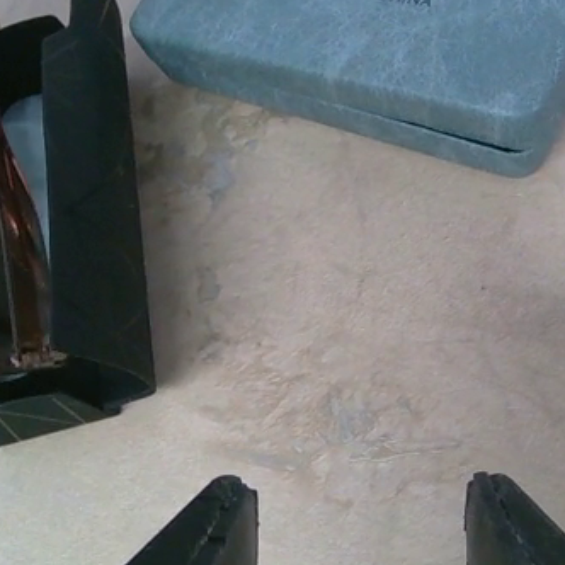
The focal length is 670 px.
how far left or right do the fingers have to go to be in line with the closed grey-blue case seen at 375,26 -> 0.1 in to the right
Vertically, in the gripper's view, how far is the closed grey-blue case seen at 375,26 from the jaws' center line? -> 2.1 in up
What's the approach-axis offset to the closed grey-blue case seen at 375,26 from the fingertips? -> 6.0 in
